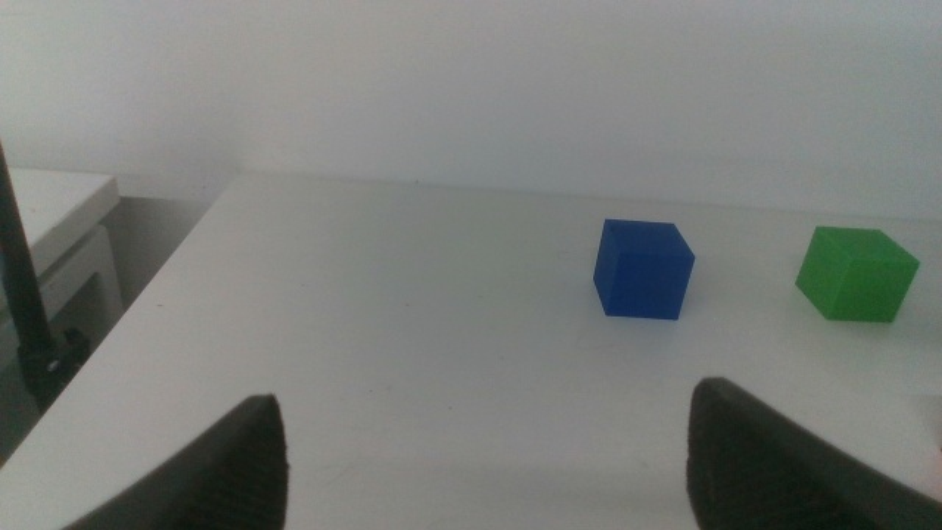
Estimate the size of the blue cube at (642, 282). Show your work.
Physical size ≈ 6.6 cm
Edges: (640, 317), (646, 223)
Apparent size = √((646 - 640)² + (317 - 223)²) = 94 px
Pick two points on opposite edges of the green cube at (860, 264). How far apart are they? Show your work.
Physical size ≈ 7.2 cm
Edges: (840, 320), (873, 230)
Apparent size = √((873 - 840)² + (320 - 230)²) = 96 px
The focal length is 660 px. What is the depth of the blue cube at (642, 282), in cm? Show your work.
Depth = focal length × physical size / apparent size = 660 × 6.6 / 94 = 46.3 cm
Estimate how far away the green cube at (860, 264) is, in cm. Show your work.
Depth = focal length × physical size / apparent size = 660 × 7.2 / 96 = 49.5 cm
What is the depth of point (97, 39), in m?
0.593
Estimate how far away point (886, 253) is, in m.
0.461
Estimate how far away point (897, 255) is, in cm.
46.0
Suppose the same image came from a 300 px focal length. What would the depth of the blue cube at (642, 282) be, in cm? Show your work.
Depth = focal length × physical size / apparent size = 300 × 6.6 / 94 = 21.1 cm
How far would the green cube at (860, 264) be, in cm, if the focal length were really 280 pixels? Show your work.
Depth = focal length × physical size / apparent size = 280 × 7.2 / 96 = 21.0 cm
